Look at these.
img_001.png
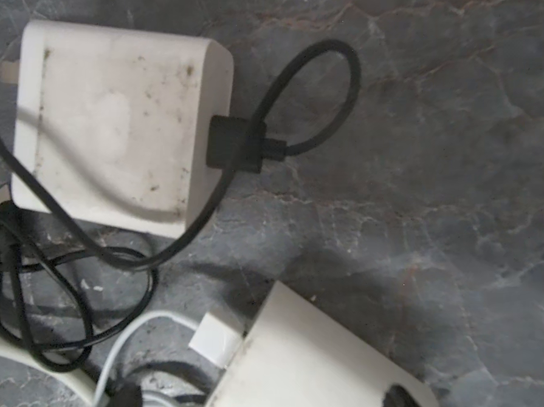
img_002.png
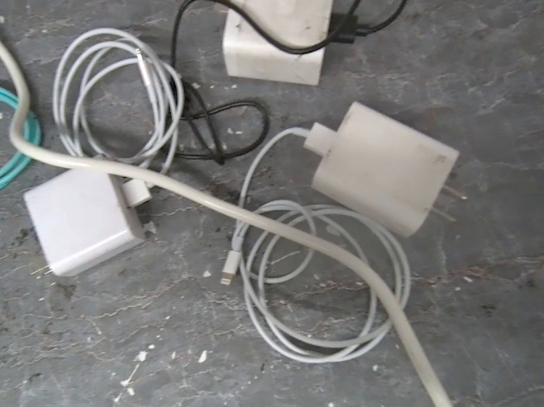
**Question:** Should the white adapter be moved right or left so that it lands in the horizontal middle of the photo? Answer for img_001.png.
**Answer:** right

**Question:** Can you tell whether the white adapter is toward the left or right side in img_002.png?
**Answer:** right

